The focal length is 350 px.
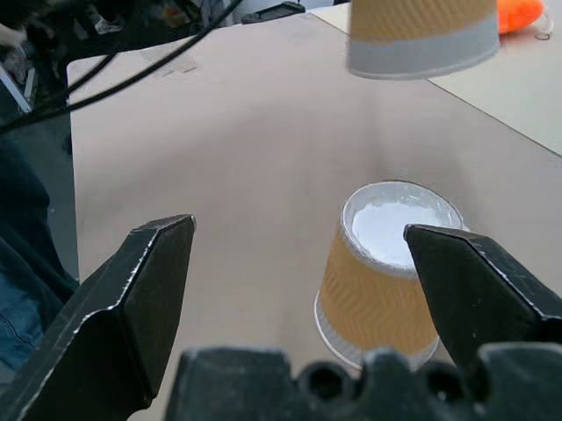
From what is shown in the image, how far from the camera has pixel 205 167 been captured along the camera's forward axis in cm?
31.9

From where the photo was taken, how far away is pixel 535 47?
46.6cm

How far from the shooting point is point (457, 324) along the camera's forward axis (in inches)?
3.04

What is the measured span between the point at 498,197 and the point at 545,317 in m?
0.250

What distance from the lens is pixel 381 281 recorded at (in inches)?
5.62

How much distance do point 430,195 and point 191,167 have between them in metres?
0.223

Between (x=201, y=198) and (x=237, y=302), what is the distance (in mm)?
105

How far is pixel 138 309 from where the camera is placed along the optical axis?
0.201ft

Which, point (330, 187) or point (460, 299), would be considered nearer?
point (460, 299)

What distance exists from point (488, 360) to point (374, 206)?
0.109 metres

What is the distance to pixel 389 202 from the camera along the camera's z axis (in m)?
0.159

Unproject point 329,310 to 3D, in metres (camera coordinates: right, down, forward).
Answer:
(0.028, 0.053, 0.185)

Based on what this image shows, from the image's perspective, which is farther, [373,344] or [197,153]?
[197,153]

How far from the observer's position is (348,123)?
36.0cm

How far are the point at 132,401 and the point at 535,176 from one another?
1.095 feet

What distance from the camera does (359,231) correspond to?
149 mm

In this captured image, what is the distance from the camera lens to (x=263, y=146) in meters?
0.337

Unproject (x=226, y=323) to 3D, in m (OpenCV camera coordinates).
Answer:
(-0.030, 0.068, 0.209)

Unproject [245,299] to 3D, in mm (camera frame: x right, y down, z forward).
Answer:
(-20, 57, 220)

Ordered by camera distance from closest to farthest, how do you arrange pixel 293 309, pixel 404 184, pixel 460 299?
pixel 460 299, pixel 404 184, pixel 293 309

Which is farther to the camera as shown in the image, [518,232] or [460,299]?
[518,232]

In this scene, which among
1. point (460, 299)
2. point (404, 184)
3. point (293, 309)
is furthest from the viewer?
point (293, 309)

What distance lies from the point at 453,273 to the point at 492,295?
0.041ft
